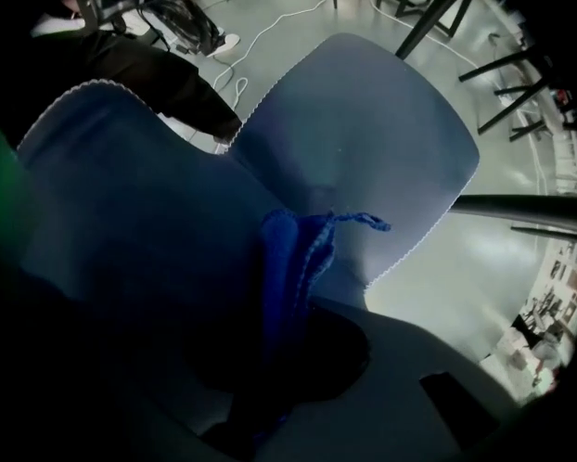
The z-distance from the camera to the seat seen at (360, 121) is 17.2 cm.
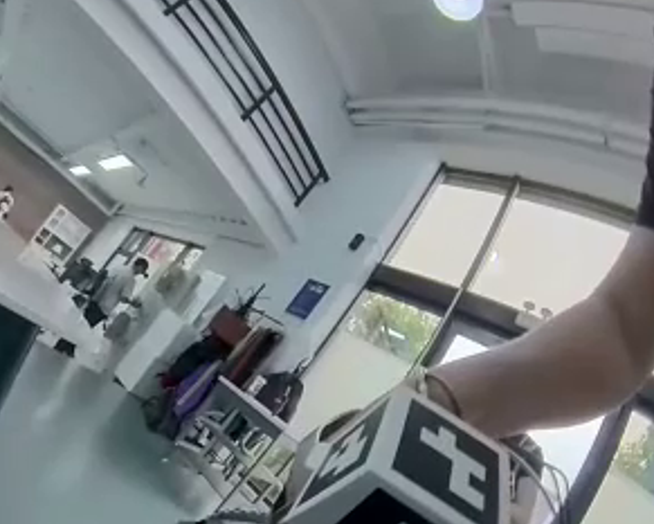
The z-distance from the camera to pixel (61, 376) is 215.7 cm.
